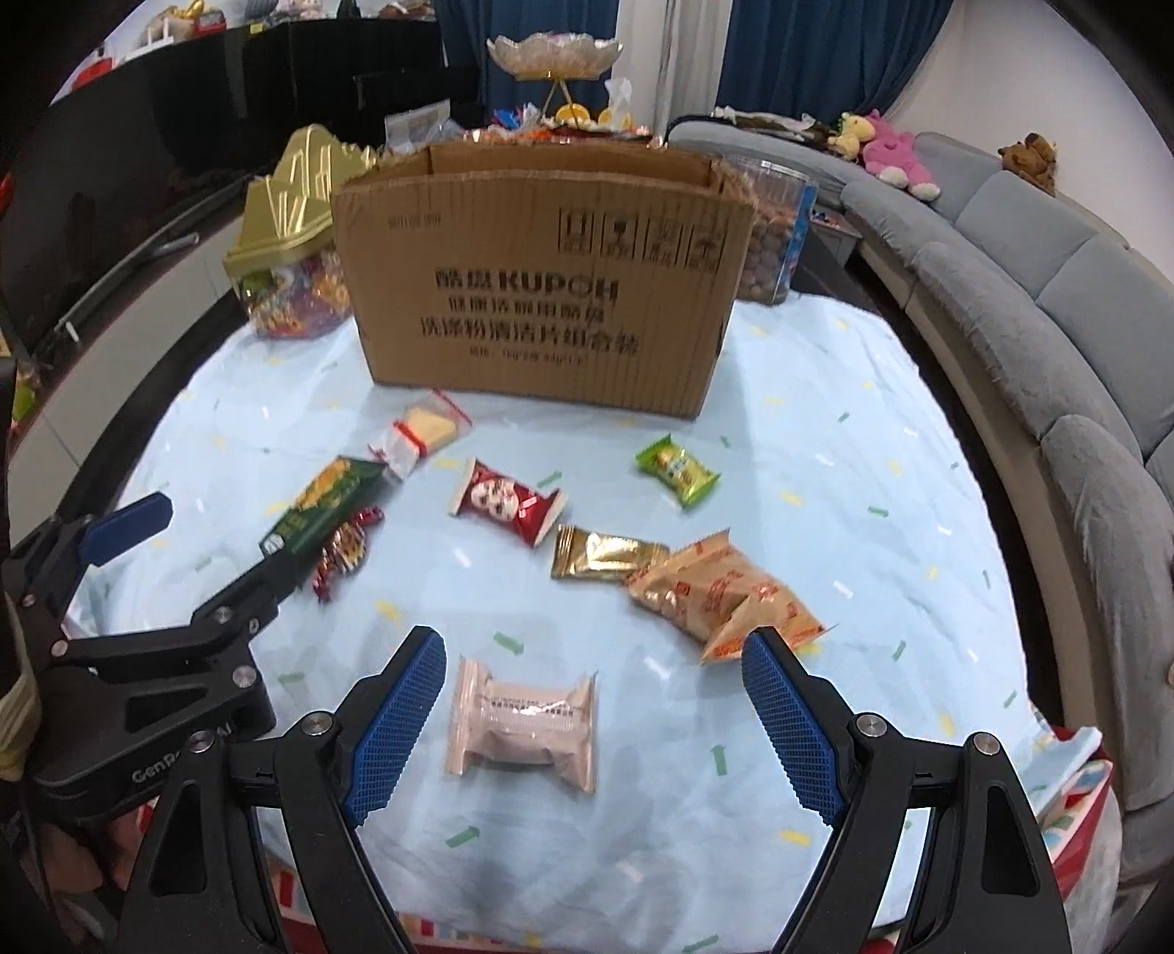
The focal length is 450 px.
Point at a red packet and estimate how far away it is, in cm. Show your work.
Location: (511, 507)
Edges: (461, 487), (555, 522)
Apparent span = sqrt((555 - 461)**2 + (522 - 487)**2) = 100 px
Real span ~ 5.4 cm
Depth = focal length * real span / apparent span = 450 * 5.4 / 100 = 24.3 cm
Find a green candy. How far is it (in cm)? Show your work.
Location: (679, 470)
Edges: (648, 445), (706, 496)
Apparent span = sqrt((706 - 648)**2 + (496 - 445)**2) = 77 px
Real span ~ 4.5 cm
Depth = focal length * real span / apparent span = 450 * 4.5 / 77 = 26.3 cm
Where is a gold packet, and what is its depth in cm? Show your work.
Location: (606, 555)
Edges: (554, 551), (652, 564)
Apparent span = sqrt((652 - 554)**2 + (564 - 551)**2) = 99 px
Real span ~ 4.9 cm
Depth = focal length * real span / apparent span = 450 * 4.9 / 99 = 22.3 cm
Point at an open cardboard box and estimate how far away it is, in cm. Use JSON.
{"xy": [544, 272], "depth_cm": 21.4}
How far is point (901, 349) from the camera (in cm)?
39.1
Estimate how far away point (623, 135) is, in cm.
45.0
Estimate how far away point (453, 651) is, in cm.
19.6
